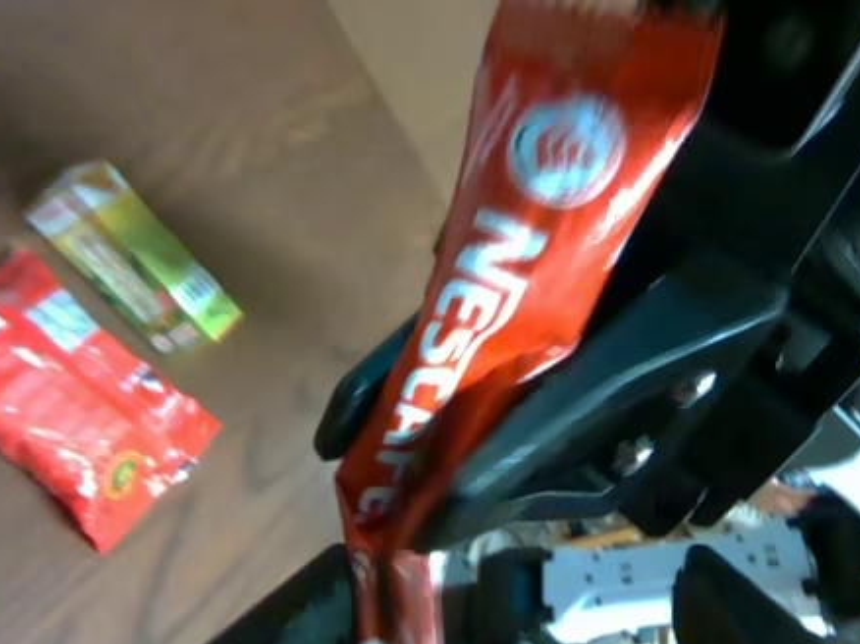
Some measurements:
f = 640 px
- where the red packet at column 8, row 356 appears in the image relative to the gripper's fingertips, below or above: Above
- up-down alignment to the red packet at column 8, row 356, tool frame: Down 8 centimetres
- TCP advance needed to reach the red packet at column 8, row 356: 24 centimetres
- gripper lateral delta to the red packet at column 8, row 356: Left 28 centimetres
